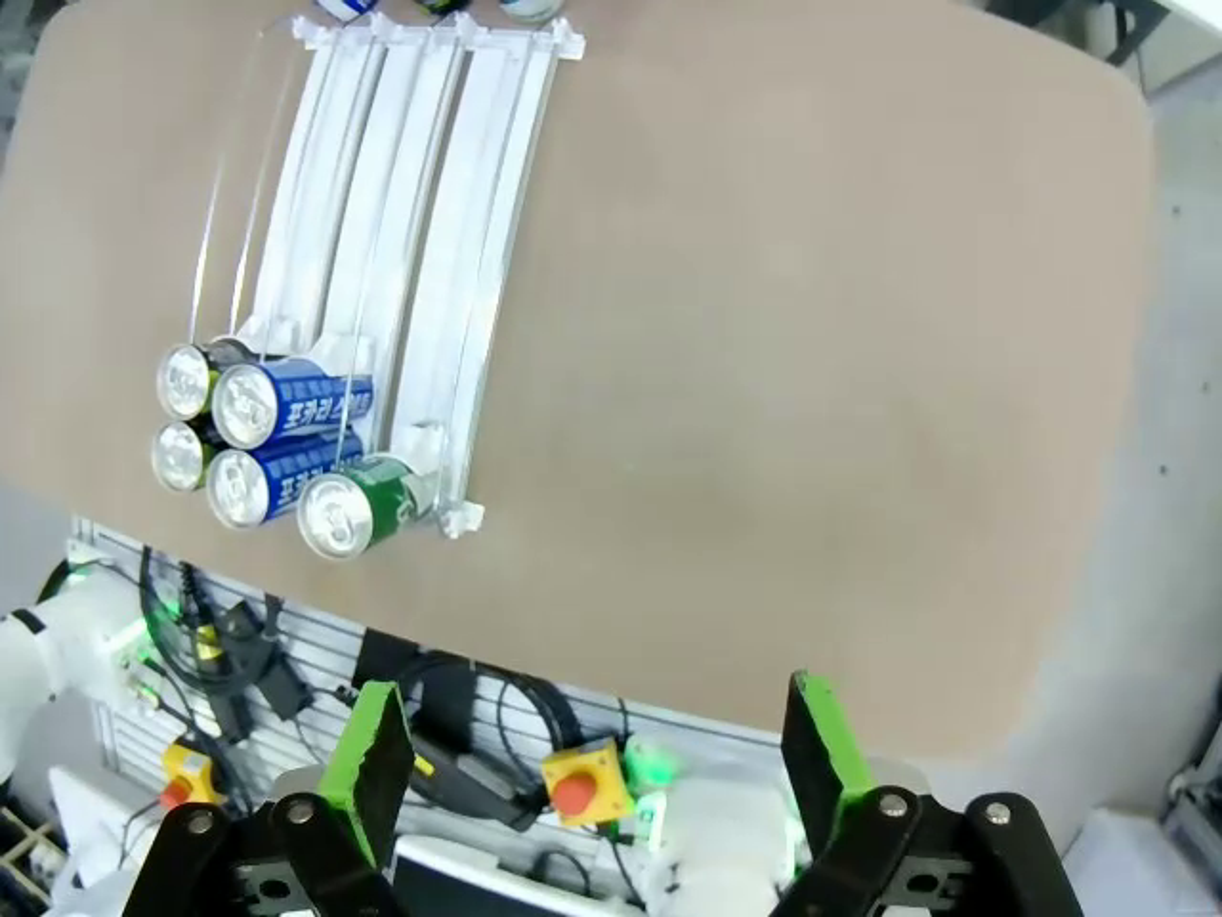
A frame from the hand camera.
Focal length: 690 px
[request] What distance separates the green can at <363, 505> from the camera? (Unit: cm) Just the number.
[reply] 37.7
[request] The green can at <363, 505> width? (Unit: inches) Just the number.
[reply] 1.8
